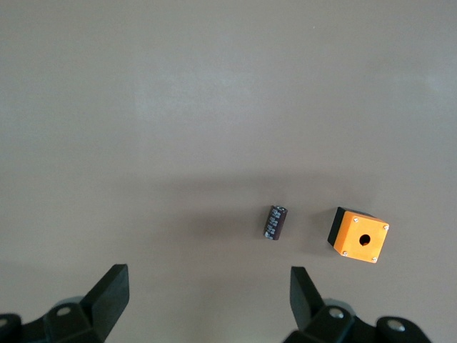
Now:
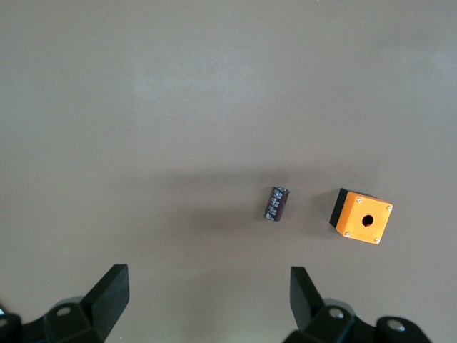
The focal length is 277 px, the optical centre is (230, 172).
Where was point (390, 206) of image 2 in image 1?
[386, 225]
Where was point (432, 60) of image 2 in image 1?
[424, 83]
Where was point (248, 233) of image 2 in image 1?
[246, 251]
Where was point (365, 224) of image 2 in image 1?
[362, 243]
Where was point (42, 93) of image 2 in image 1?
[47, 114]
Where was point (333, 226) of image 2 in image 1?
[331, 244]
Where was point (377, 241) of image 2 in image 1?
[374, 260]
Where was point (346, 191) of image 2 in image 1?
[343, 210]
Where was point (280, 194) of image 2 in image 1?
[278, 213]
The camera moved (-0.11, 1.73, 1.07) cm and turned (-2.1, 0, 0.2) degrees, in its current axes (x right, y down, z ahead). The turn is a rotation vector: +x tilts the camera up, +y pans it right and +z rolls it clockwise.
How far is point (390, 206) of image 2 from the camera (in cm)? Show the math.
Same point in image 1: (386, 225)
Lens distortion: small
Corrected for the turn = (386, 225) rotated by (2.1, 0, -0.2) degrees = (385, 214)
Shift in y = 214 − 206 = 8 px, too small to triangulate
Depth by eye ≈ 49.1 cm
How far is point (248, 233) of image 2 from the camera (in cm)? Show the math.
Same point in image 1: (246, 251)
Lens distortion: small
Corrected for the turn = (246, 251) rotated by (2.1, 0, -0.2) degrees = (246, 240)
Shift in y = 240 − 233 = 7 px, too small to triangulate
Depth by eye ≈ 55.5 cm
